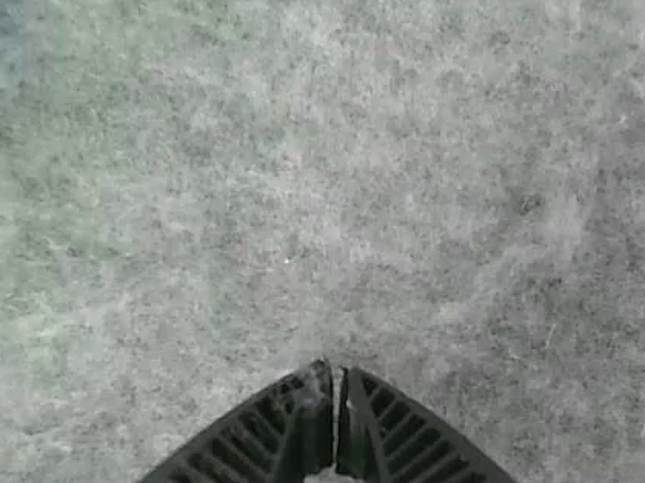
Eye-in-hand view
Looking through the camera, the spot at pixel (248,269) is about 14.8 centimetres away.
Comparing the spot at pixel (8,234) and the spot at pixel (416,13), the more distant object is the spot at pixel (416,13).
The camera is separated from the spot at pixel (239,376) by 14.3 centimetres.
The camera sees the spot at pixel (447,260) at a depth of 15.3 centimetres.
The segment joining the spot at pixel (250,242) and the spot at pixel (248,269) has a length of 0.6 centimetres.
In this image, the depth of the spot at pixel (228,333) is roughly 14.4 centimetres.
The spot at pixel (250,242) is at a depth of 14.9 centimetres.
The actual distance between the spot at pixel (239,376) and the spot at pixel (228,333) is close to 0.9 centimetres.
